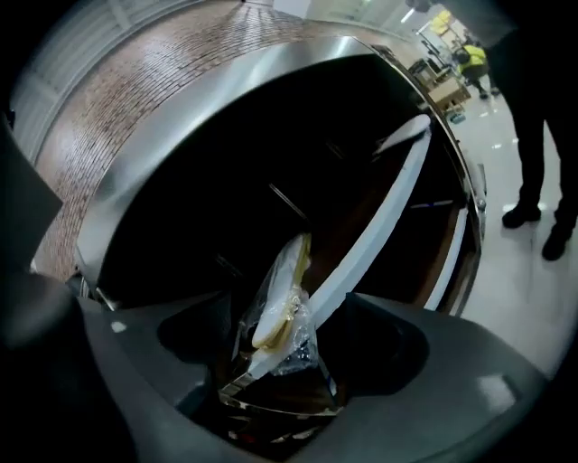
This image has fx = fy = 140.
Where along the depth axis is the surface at (171, 146), counting from the camera?
A) 7 cm
B) 11 cm
B
What's the camera's distance to the surface at (192, 118)?
A) 23 cm
B) 11 cm
C) 5 cm
D) 2 cm
B
Distance of the surface at (221, 109) from the lens?
A) 24 cm
B) 11 cm
B
Nearer to camera: the surface at (376, 157), or the surface at (406, 195)?
A) the surface at (406, 195)
B) the surface at (376, 157)
A
Is the separation between the surface at (397, 180) and the camera under 10 cm?
A) No
B) Yes
A
How far away does the surface at (401, 207) sit from the point where this was shot?
A) 28 cm
B) 18 cm
C) 11 cm
B
